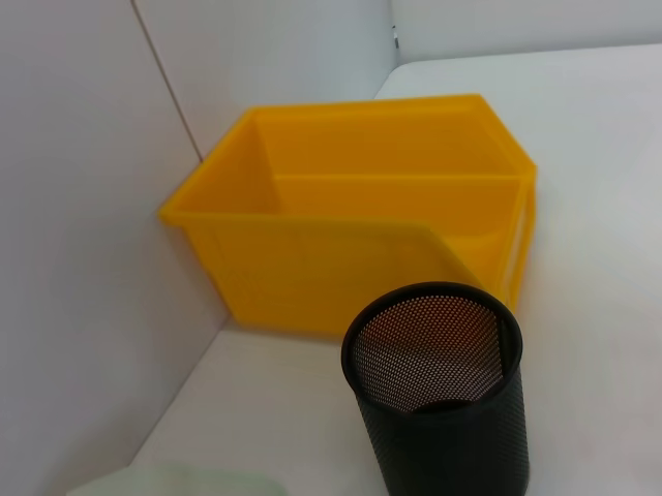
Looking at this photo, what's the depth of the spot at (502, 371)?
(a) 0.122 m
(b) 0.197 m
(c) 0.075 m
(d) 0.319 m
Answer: (d) 0.319 m
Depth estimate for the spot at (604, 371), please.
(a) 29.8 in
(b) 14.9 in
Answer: (b) 14.9 in
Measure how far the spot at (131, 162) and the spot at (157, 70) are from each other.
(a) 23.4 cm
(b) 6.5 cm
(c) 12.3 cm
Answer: (b) 6.5 cm
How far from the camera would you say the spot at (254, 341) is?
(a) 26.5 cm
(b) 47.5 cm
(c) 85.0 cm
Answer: (b) 47.5 cm
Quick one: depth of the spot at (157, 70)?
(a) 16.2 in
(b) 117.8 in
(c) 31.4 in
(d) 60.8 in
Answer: (a) 16.2 in
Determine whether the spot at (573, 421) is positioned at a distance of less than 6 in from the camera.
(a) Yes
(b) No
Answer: (b) No
